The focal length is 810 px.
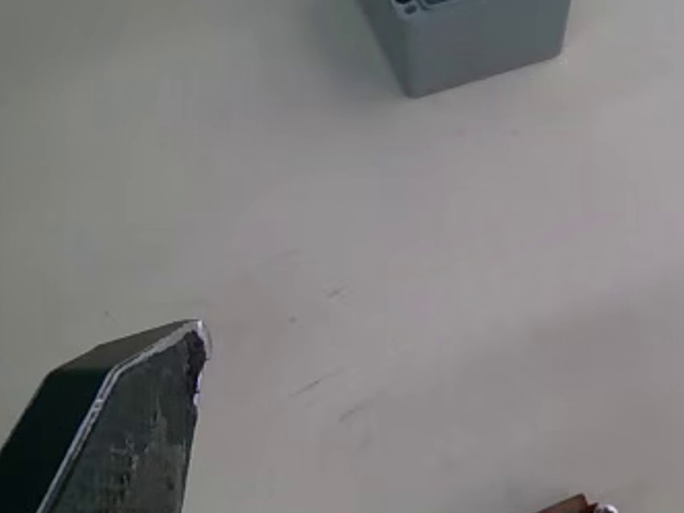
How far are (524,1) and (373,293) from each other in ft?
0.432

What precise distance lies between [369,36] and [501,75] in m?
0.063

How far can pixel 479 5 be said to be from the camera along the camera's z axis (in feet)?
1.035

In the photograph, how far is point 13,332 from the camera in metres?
0.311

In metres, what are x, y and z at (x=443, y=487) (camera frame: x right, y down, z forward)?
(0.033, 0.074, 0.251)

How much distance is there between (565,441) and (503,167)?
116 mm

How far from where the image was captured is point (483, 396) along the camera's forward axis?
26.6 cm

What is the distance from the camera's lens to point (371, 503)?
252mm

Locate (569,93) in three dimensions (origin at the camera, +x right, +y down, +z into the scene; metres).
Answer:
(0.096, -0.068, 0.335)

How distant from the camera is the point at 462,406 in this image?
0.265m

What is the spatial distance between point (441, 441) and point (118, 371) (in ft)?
0.638

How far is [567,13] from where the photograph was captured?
0.330 m

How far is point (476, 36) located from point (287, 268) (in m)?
0.122

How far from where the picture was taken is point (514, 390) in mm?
265

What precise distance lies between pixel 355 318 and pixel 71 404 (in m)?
0.217

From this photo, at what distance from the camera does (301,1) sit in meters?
0.382

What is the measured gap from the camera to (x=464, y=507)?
246 mm

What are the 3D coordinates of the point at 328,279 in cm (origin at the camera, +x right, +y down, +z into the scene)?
(-0.4, 0.9, 30.1)
